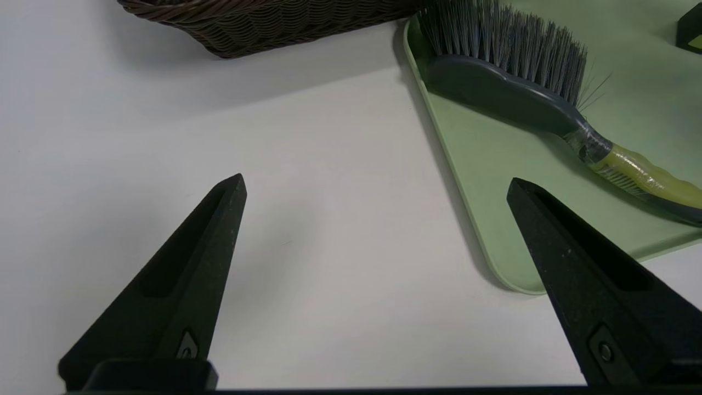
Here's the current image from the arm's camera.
(1) Tell me the distance from the viewpoint to pixel (x=154, y=232). Report lengths in millimeters. Leave out the unit.
Solution: 278
(2) What is the true 3D distance from pixel (x=103, y=139) to pixel (x=478, y=50), in millimeters? Leave out the unit.
Solution: 318
(3) Pixel (x=198, y=324) or pixel (x=103, y=139): which one is farther away from the camera?
Solution: pixel (x=103, y=139)
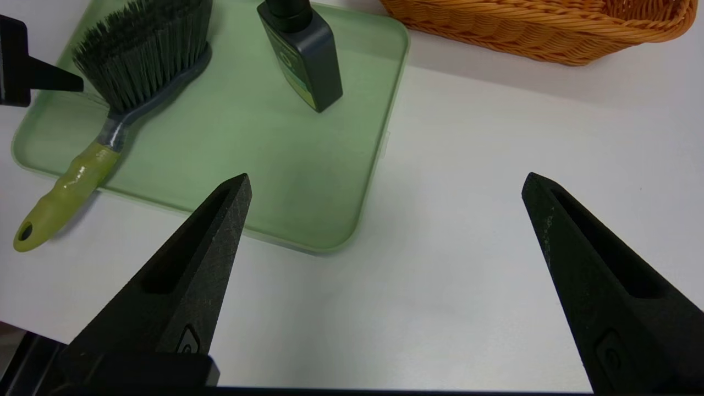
(4) Tell me the distance from the viewpoint to pixel (x=675, y=21). Report lengths in millimeters. Leave out the unit.
Solution: 283
(5) What is the true 3D distance from pixel (x=516, y=212) to pixel (x=270, y=56), in millimeters? Leave out the unit.
Solution: 309
(6) Pixel (x=189, y=252) or pixel (x=270, y=56): which one is farther away from the camera?
Solution: pixel (x=270, y=56)
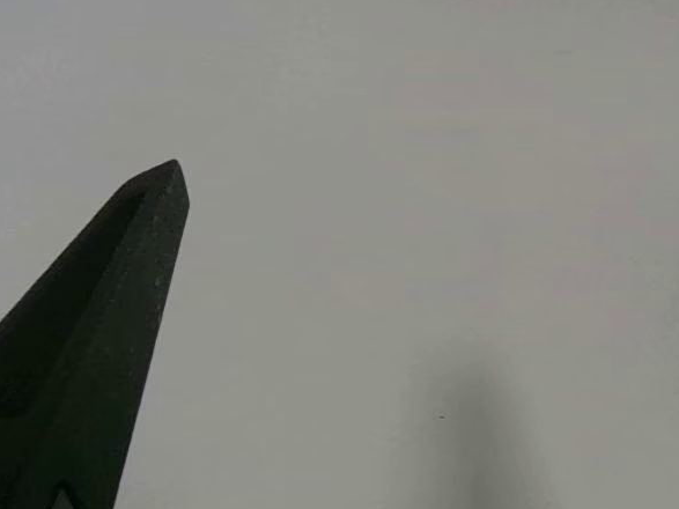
(7) Tell me the distance from the viewpoint to pixel (x=533, y=308). Report lengths in millimeters. Leave out the unit.
Solution: 215
(8) What is the true 3D distance from pixel (x=533, y=308) to pixel (x=617, y=294), in millimeters? Leave out the unit.
Solution: 26
(9) Pixel (x=459, y=67) or pixel (x=617, y=294): which one is farther away from the camera?
Solution: pixel (x=459, y=67)
